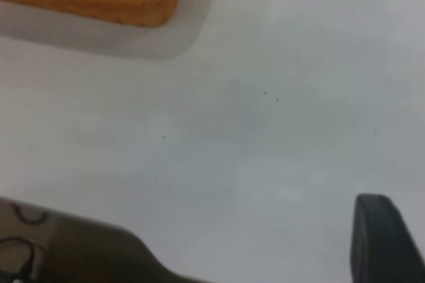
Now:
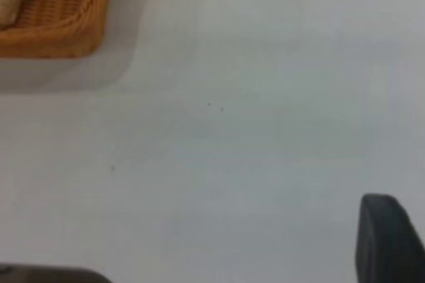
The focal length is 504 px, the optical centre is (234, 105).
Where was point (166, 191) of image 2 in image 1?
[211, 170]
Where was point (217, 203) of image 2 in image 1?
[260, 191]
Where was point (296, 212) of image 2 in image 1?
[337, 215]
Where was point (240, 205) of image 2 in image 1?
[282, 197]
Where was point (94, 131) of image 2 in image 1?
[151, 100]
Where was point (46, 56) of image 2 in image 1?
[119, 20]
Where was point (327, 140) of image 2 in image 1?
[380, 149]
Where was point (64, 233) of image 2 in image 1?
[109, 192]
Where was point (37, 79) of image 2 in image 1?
[106, 41]
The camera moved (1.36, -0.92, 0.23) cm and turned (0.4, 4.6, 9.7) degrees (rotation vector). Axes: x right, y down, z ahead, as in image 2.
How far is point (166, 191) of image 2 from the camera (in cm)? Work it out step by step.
Same point in image 1: (211, 170)
Lens distortion: small
With the camera's turn undone = (211, 170) rotated by (-0.4, -4.6, -9.7) degrees = (182, 180)
Shift in x = 182 - 166 = 16 px
Pixels from centre = 182 - 234 = -52 px
Depth = (focal length * move right - pixels from centre * move ahead) / shift = (504 * 1.36 - (-52) * 0.23) / 16 = (685.44 - (-11.96)) / 16 = 697.4 / 16 = 43.6 cm
